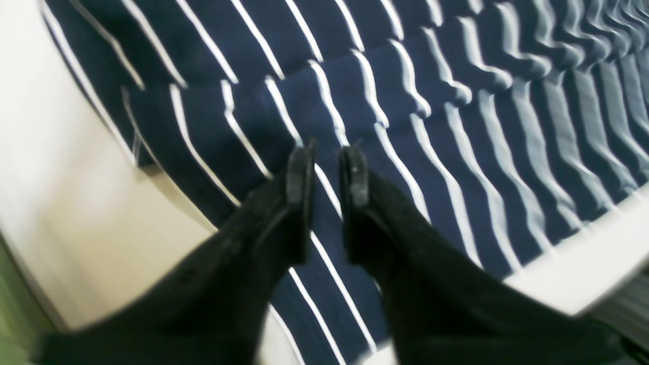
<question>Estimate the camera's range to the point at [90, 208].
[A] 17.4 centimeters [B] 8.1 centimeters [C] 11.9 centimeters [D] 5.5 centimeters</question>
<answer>A</answer>
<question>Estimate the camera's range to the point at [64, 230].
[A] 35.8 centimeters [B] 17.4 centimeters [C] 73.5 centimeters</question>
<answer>B</answer>
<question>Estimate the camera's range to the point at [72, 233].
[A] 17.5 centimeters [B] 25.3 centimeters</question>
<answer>A</answer>
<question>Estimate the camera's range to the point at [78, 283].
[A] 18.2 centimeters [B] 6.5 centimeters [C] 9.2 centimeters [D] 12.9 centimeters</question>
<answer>A</answer>
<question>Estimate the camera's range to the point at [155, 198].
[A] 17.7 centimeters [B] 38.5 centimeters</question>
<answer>A</answer>
